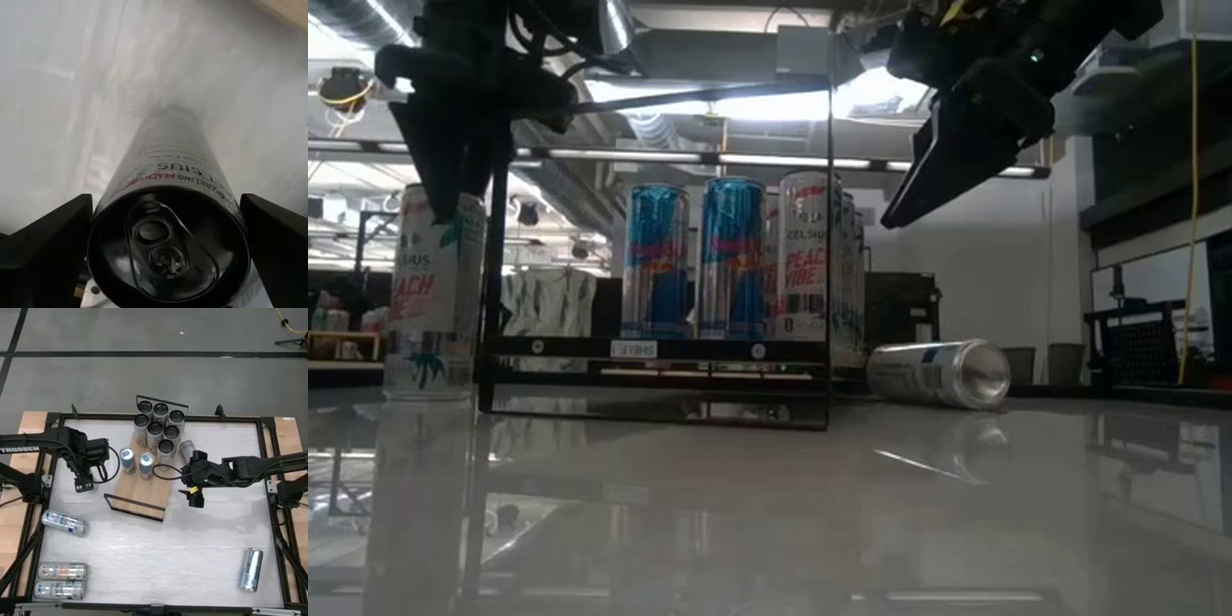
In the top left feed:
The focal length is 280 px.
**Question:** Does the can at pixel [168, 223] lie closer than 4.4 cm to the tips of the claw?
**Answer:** yes

